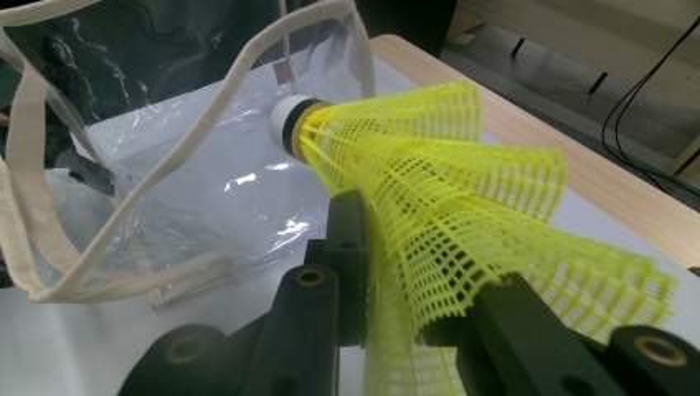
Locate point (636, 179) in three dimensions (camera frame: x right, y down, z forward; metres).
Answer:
(0.327, -0.021, 0.406)

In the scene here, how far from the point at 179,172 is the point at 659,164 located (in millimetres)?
1639

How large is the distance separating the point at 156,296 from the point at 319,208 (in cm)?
15.9

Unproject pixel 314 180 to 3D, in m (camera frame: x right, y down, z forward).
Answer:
(-0.037, -0.017, 0.376)

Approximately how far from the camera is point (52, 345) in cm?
27.4

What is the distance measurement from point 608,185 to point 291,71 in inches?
15.57

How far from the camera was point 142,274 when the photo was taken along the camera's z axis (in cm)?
21.7

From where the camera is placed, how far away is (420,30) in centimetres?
123.1

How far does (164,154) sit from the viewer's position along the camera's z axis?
0.406 meters

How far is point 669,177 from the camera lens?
50.54 inches

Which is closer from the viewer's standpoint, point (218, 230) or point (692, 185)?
point (218, 230)

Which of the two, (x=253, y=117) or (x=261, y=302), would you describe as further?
(x=253, y=117)

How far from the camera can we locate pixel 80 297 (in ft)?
0.582

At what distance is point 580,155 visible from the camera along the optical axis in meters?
0.433

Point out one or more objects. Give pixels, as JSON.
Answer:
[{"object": "shuttlecock", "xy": [430, 205]}]

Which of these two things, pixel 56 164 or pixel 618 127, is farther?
pixel 618 127

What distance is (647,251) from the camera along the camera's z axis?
32.4 cm

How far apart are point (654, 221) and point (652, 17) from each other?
113.4 centimetres
